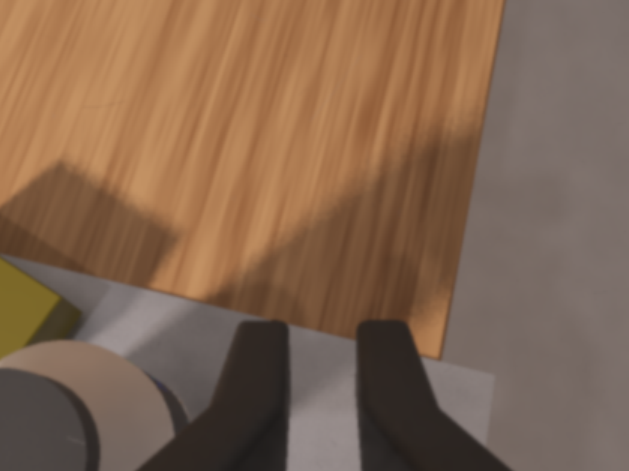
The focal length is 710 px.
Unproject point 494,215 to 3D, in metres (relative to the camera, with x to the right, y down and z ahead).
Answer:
(0.316, -0.036, 1.264)

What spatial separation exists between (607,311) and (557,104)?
38.9cm

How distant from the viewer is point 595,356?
1.216m

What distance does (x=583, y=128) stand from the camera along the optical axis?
1328 mm

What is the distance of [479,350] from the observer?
119.8 centimetres

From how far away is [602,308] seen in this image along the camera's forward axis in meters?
1.239

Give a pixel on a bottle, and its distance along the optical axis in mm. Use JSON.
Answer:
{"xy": [27, 447], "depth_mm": 116}

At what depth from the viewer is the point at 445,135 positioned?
0.974 feet

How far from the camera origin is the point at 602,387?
120.3cm

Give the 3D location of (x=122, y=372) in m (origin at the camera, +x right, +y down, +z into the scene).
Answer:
(-0.042, 0.030, 0.156)

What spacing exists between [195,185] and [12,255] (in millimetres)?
73

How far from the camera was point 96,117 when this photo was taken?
0.283 meters

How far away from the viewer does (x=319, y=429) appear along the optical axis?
260mm

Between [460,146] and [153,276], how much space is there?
0.442 ft
